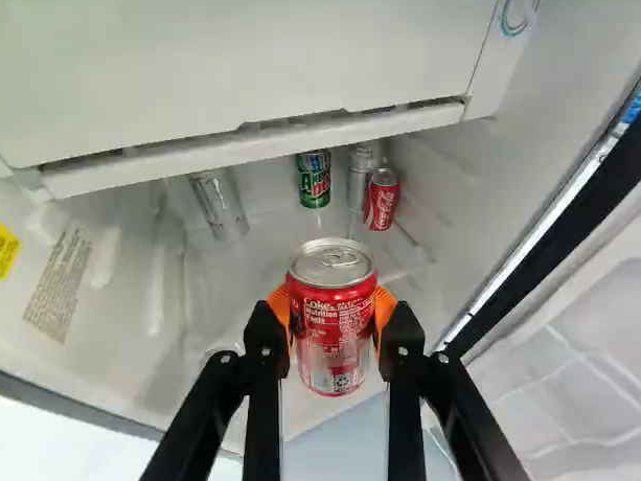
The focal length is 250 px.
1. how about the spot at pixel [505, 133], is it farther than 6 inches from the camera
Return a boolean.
True
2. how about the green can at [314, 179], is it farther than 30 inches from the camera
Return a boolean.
False
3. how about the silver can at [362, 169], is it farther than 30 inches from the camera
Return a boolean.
False
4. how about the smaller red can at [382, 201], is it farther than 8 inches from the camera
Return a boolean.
True
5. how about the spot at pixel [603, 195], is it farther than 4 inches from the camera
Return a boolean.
True
